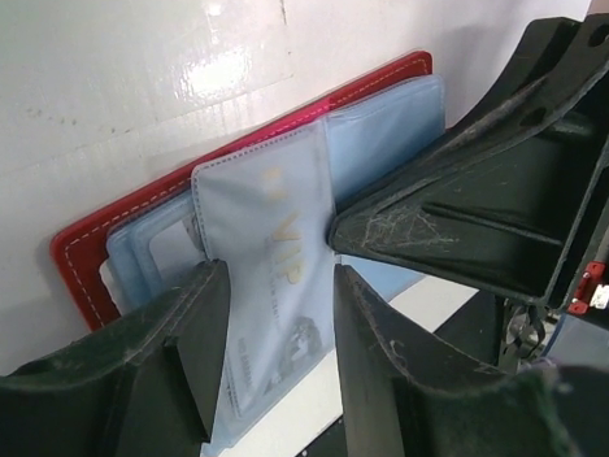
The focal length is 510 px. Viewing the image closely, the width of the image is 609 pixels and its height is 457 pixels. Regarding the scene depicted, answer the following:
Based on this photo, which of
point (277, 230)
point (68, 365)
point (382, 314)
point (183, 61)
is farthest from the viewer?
point (277, 230)

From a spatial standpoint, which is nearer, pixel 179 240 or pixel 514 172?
pixel 179 240

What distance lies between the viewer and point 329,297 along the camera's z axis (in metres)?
0.202

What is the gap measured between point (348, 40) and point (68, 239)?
4.40 inches

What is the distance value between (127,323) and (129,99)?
6.2cm

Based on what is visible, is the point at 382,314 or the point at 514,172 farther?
the point at 514,172

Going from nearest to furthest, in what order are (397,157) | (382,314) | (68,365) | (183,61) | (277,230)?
(68,365), (382,314), (183,61), (277,230), (397,157)

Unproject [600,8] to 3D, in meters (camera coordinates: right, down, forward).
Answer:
(0.119, -0.088, 0.201)

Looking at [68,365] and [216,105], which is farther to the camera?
[216,105]

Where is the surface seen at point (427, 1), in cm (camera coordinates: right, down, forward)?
(4.8, -8.9, 19.7)

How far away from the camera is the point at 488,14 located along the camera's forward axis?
9.06 inches

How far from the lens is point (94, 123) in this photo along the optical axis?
0.405 ft

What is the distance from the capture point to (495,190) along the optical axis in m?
0.181

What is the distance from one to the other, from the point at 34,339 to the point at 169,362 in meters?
0.065

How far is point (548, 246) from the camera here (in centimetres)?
18.1

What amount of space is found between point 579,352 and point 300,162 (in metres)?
0.513

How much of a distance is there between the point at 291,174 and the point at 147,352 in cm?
9.5

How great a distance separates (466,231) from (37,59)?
0.145 meters

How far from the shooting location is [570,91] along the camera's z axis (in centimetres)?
16.6

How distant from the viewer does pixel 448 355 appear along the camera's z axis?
3.17 inches

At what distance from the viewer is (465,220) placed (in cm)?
18.1

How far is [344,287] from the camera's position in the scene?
11.9cm

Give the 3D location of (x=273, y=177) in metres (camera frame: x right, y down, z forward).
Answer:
(-0.010, -0.016, 0.160)
